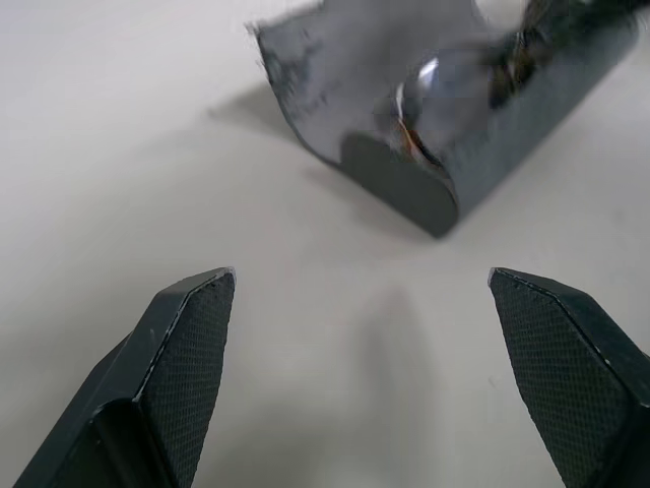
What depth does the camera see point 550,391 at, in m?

Close to 0.076 m.

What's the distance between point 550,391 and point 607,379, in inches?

Approximately 0.7 in.

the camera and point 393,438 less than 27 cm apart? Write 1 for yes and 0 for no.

1

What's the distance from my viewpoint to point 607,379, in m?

Its depth is about 0.061 m.

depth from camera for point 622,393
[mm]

Approximately 58 mm.

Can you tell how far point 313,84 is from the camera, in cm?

18.5 cm, roughly.

